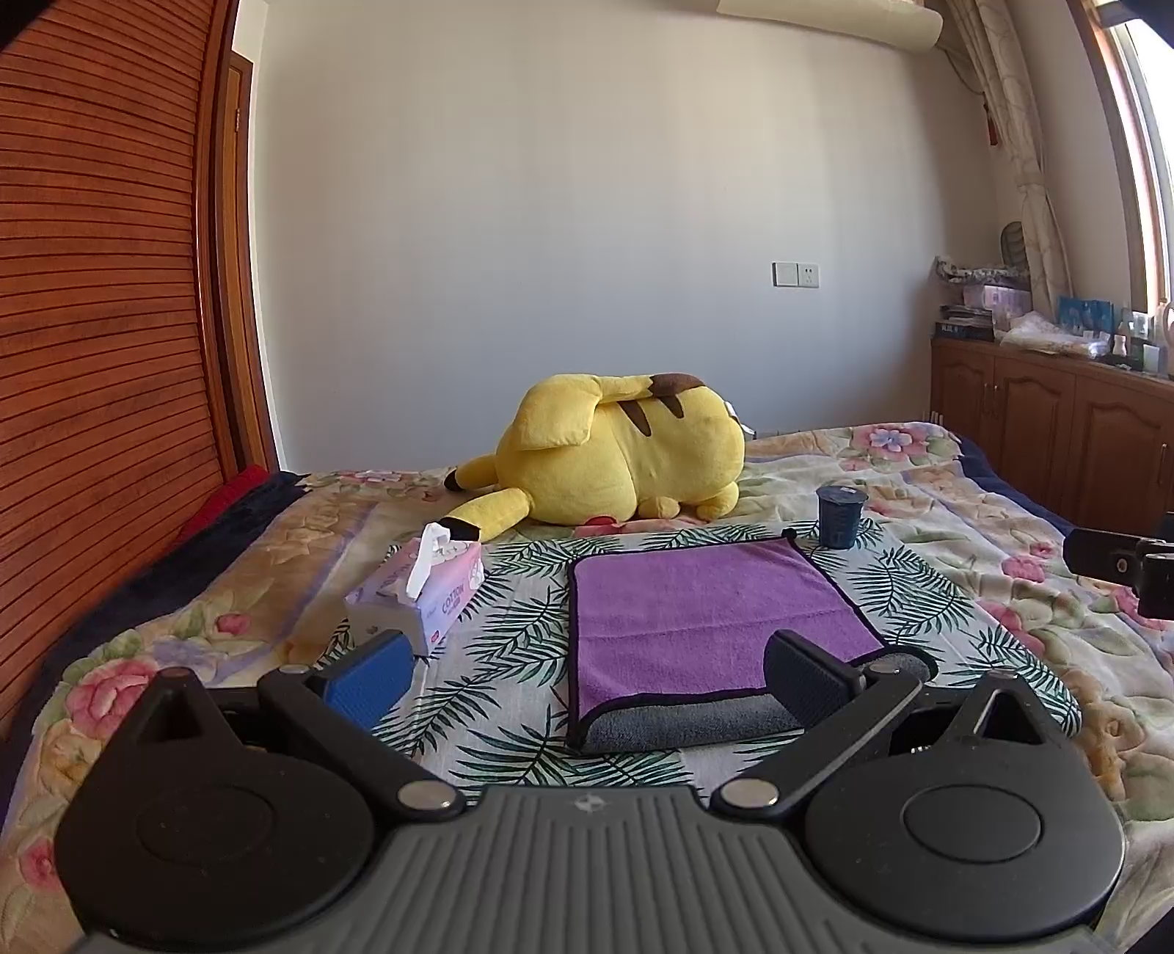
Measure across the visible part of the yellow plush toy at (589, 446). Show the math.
Physical size ≈ 21.0 cm
Edges: (582, 375), (596, 516)
Size in pixels = √((596 − 582)² + (516 − 375)²) = 142 px
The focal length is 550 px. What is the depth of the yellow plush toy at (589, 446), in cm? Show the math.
Depth = focal length × physical size ÷ size in pixels = 550 × 21.0 ÷ 142 = 81.3 cm
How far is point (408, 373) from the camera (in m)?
1.719
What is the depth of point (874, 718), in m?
0.075
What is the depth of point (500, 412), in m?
1.772
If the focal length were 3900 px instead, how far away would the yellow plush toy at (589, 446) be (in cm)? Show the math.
Depth = focal length × physical size ÷ size in pixels = 3900 × 21.0 ÷ 142 = 576.8 cm
